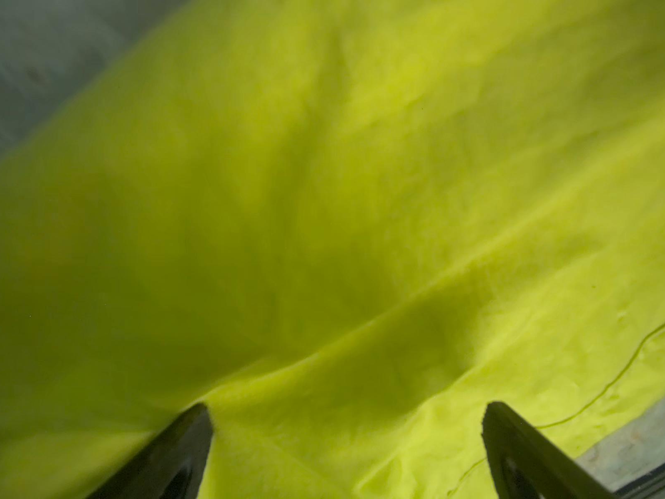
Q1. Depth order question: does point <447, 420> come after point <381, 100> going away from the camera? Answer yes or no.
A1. yes

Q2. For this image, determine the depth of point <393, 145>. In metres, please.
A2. approximately 0.074 m

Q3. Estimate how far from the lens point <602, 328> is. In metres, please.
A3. approximately 0.125 m

